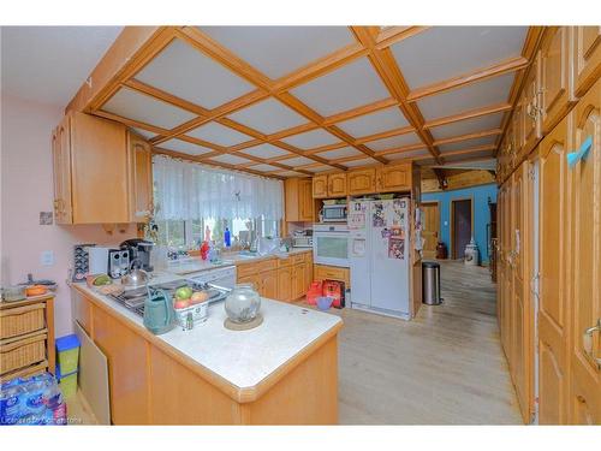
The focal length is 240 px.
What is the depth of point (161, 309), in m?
1.04
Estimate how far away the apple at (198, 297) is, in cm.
115.6
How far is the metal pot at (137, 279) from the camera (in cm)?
184.1
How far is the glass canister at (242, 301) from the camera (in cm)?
112.1
